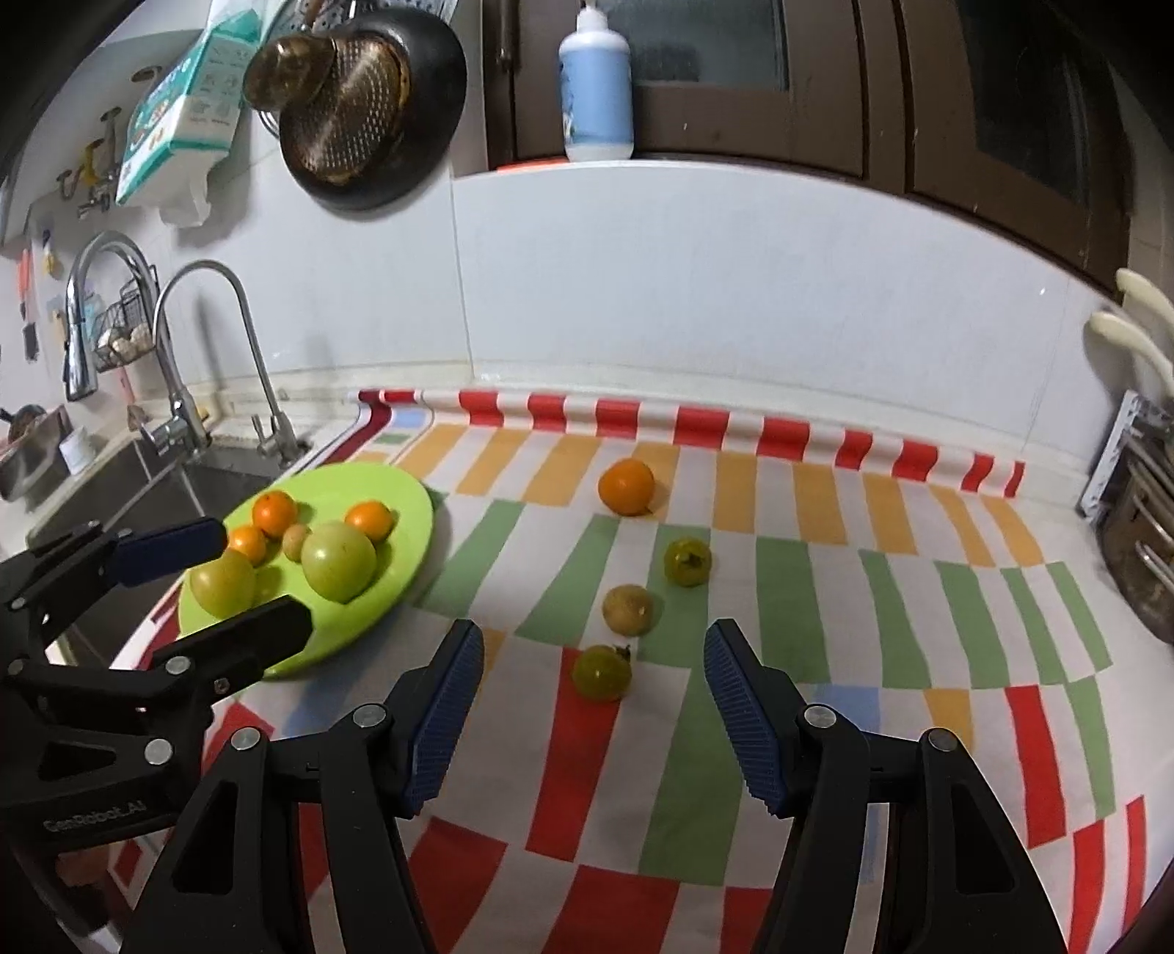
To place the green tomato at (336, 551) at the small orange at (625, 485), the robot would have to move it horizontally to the right in the image.
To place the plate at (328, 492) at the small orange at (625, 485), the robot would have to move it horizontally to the right in the image.
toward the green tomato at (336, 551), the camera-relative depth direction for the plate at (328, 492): closer
